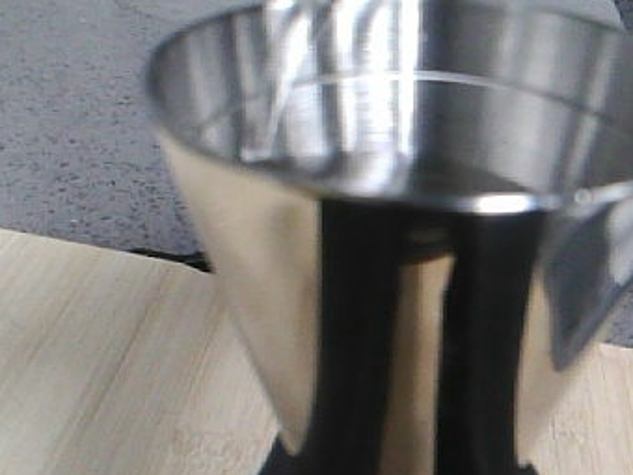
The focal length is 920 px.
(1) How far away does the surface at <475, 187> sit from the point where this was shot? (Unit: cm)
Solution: approx. 10.1 centimeters
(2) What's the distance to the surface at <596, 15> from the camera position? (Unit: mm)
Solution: approx. 650 millimeters
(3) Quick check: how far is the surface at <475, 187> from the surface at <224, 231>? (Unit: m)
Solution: approx. 0.039 meters
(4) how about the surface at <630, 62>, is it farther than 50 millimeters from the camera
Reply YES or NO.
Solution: YES
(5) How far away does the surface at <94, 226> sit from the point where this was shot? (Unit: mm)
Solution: approx. 322 millimeters
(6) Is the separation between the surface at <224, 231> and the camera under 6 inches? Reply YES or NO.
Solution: YES
